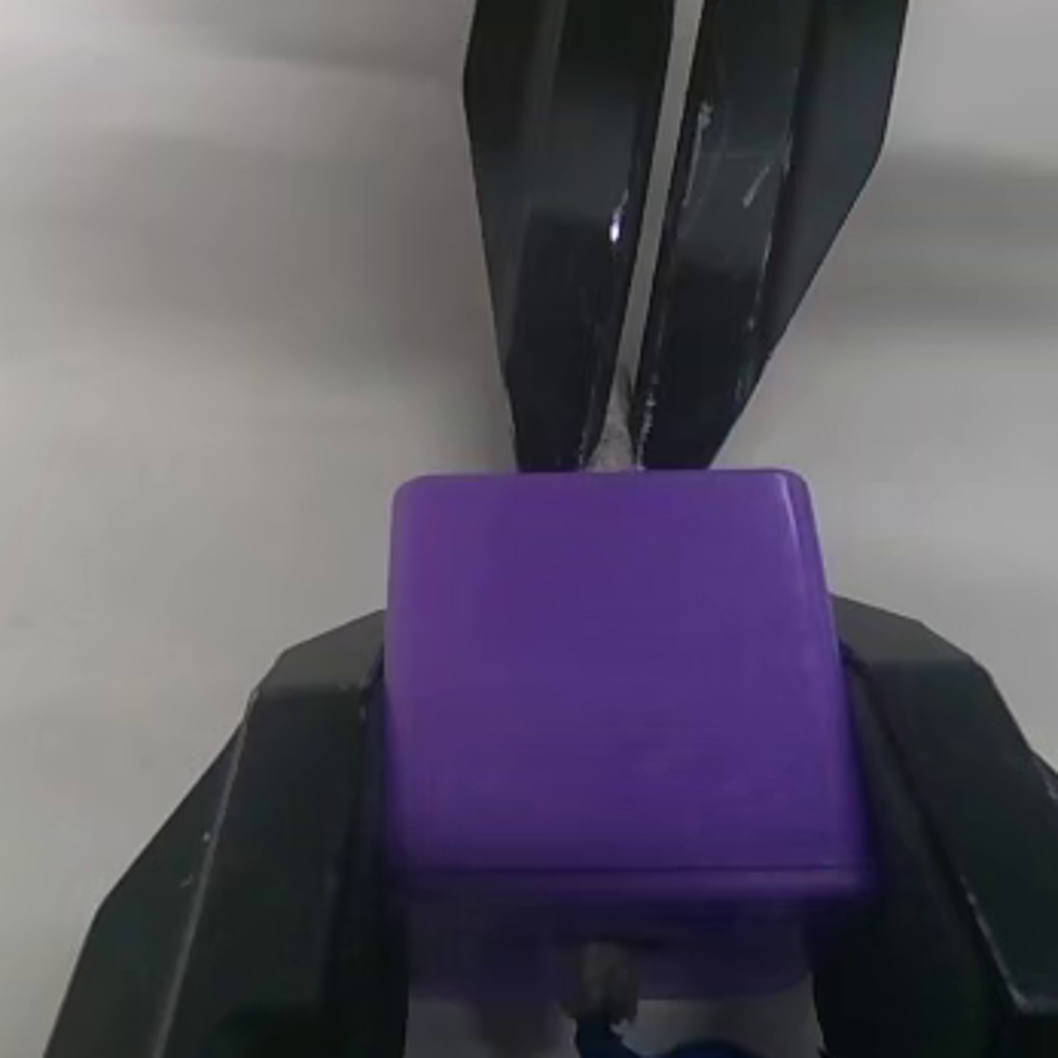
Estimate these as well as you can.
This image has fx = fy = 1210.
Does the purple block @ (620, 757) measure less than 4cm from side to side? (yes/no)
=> Yes.
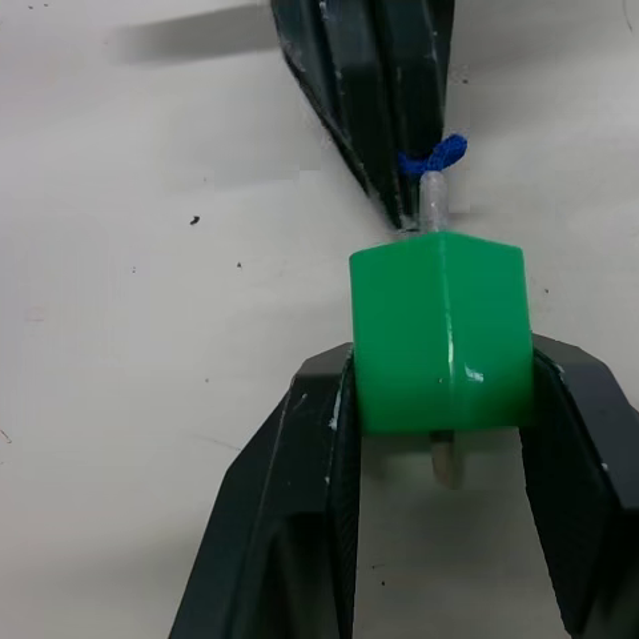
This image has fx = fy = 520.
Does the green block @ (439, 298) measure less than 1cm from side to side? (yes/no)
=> No.
